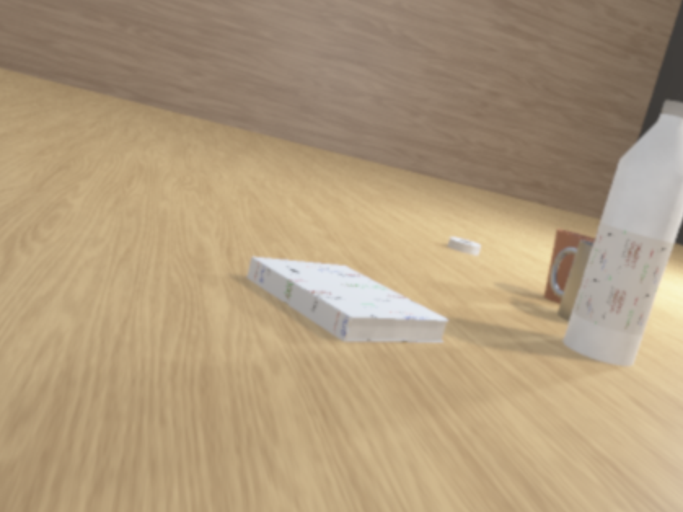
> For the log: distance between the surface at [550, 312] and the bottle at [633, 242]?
26.7 centimeters.
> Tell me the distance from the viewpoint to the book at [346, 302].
70.2 centimeters.
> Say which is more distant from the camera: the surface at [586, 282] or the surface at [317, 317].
The surface at [586, 282].
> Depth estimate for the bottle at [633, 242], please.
79.8 centimeters.
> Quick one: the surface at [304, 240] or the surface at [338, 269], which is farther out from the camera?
The surface at [304, 240].
